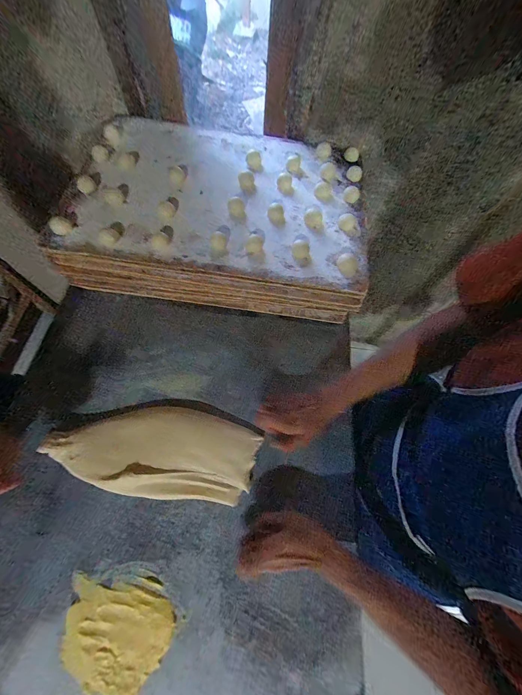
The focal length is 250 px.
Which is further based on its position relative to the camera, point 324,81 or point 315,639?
point 324,81

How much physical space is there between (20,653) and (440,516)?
58.4 cm

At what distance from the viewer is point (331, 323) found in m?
0.545

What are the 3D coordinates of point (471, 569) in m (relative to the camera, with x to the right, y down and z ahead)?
(0.257, 0.271, 0.306)

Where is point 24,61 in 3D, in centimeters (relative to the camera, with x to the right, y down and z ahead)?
(-55.8, -67.7, 59.2)

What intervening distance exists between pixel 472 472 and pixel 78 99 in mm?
1139

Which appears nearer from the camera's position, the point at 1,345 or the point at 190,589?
the point at 190,589

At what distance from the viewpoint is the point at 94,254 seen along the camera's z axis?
45.5cm

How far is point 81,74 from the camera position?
58.7 centimetres

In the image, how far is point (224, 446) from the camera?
431 mm

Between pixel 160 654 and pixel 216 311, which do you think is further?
pixel 216 311

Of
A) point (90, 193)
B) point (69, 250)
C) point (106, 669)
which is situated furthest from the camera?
point (90, 193)

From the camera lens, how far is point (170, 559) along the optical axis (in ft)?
1.236

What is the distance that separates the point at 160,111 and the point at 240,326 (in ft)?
1.979

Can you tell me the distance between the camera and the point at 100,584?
361mm

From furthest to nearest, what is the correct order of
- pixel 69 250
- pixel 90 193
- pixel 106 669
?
1. pixel 90 193
2. pixel 69 250
3. pixel 106 669

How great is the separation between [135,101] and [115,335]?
57.9 cm

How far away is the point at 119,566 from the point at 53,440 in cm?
21.9

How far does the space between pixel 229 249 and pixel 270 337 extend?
0.633 ft

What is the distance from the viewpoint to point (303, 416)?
16.98 inches

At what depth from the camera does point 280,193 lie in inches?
21.19

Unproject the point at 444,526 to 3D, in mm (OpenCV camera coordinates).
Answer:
(247, 242, 338)

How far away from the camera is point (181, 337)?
0.527 meters
